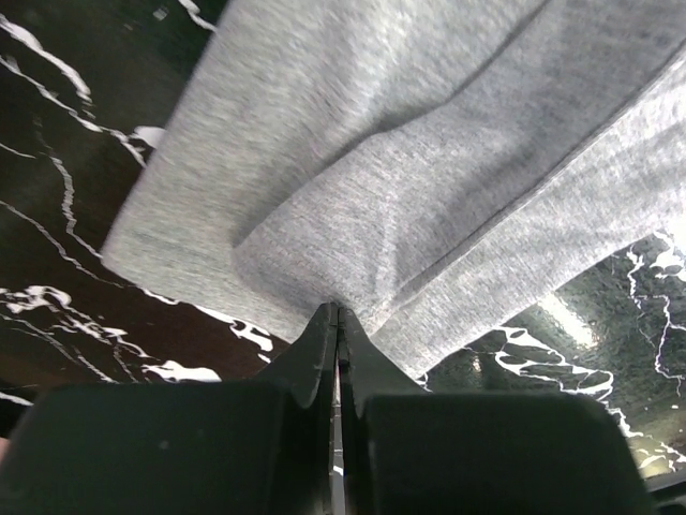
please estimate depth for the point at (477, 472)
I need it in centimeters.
The camera is separated from the point at (477, 472) by 3.5 cm.
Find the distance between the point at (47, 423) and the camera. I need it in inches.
From the viewpoint of this photo, the point at (47, 423) is 1.3 in away.
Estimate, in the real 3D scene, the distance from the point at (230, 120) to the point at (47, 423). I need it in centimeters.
The point at (230, 120) and the point at (47, 423) sit about 10.7 cm from each other.
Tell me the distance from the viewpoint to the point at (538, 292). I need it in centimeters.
Relative to the camera, the point at (538, 292) sits at a depth of 15.9 cm.
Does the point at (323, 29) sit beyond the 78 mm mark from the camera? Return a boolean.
True
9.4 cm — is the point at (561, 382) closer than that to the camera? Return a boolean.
False
